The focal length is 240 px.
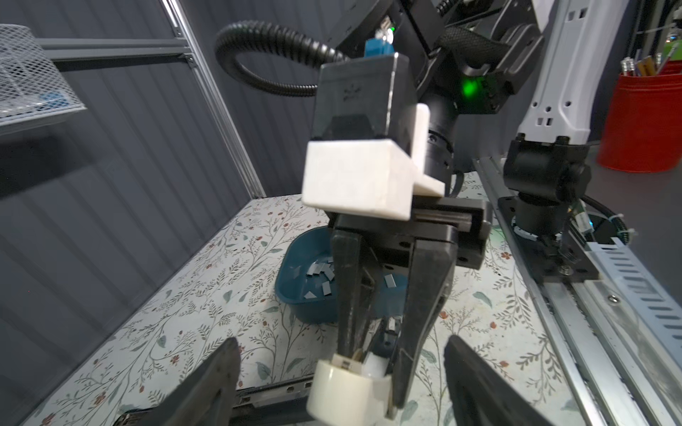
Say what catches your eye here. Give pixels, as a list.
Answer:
- teal bowl (295, 300)
- staples (327, 288)

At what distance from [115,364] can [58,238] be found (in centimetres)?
23.8

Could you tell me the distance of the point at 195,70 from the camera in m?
0.70

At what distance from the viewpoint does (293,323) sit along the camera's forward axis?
0.38 meters

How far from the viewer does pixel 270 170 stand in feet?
2.81

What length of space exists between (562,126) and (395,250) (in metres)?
0.29

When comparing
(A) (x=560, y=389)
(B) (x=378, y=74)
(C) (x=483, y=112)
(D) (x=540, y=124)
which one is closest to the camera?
(B) (x=378, y=74)

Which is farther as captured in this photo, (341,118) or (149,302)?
(149,302)

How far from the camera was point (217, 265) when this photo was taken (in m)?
0.57

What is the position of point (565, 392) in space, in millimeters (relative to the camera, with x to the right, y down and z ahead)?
(215, 161, 229)

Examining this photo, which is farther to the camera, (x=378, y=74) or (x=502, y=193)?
(x=502, y=193)

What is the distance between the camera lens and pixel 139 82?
1.878 ft

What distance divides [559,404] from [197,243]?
2.554ft

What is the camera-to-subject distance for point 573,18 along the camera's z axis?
264mm

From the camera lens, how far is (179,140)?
65.6 centimetres

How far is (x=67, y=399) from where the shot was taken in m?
0.37

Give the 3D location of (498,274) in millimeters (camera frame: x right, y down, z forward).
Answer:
(230, 84, 351)

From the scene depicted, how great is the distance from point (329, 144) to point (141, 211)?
0.67 metres
